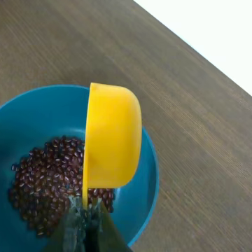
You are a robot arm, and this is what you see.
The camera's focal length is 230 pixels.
(1) For this image, determine the depth of the surface at (236, 237).
Solution: 30.6 cm
(2) what depth is the surface at (169, 61) at
Solution: 41.8 cm
(3) How far does the yellow scoop at (113, 136) lie from the point of view of this shot?
Solution: 10.6 cm
(4) For the surface at (229, 65) and the surface at (19, 193), how much farther from the camera is the first?
Solution: 19.2 cm
(5) what depth is the surface at (17, 73) at
Solution: 34.0 cm
(6) I'd like to know the distance between the surface at (17, 73) and the surface at (229, 65).
Solution: 35.6 cm
